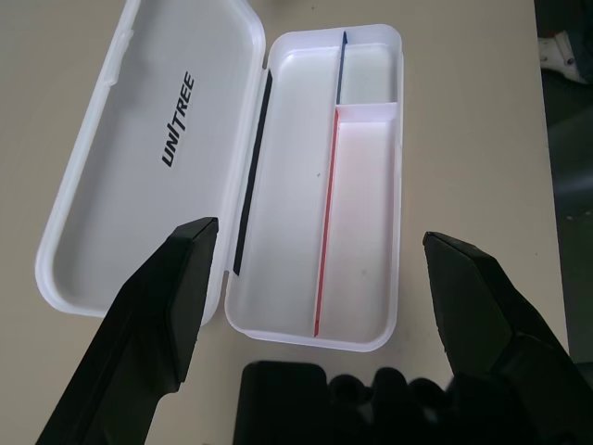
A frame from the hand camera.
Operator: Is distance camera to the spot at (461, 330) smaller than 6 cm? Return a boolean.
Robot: False
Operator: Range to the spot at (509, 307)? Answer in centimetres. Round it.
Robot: About 8 cm.
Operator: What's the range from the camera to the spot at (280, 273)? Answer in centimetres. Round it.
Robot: The depth is 20 cm.
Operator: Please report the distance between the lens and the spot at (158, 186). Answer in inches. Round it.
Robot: Its depth is about 7 in.
